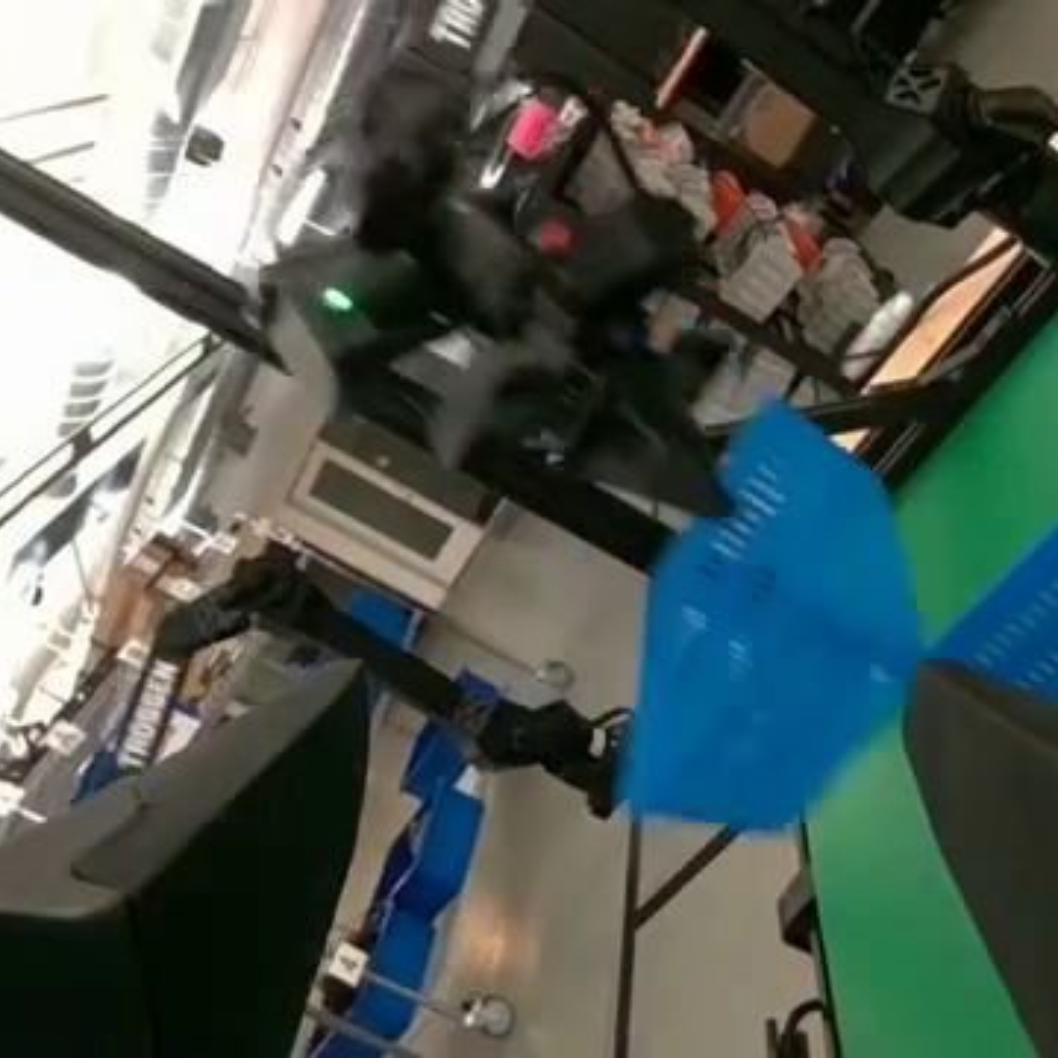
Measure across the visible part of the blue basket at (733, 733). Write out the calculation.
True size ≈ 15.7 cm
Opposite edges: (756, 827), (809, 424)
Size in the image = √((809 - 756)² + (827 - 424)²) = 406 px
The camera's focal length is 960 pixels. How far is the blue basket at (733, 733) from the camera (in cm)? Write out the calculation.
Distance from the camera = focal length × true size / size in the image = 960 × 15.7 / 406 = 37.1 cm
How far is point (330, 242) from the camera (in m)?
0.442
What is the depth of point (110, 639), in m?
3.726
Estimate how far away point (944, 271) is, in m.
2.833
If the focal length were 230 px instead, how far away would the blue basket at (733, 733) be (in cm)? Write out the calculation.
Distance from the camera = focal length × true size / size in the image = 230 × 15.7 / 406 = 8.9 cm
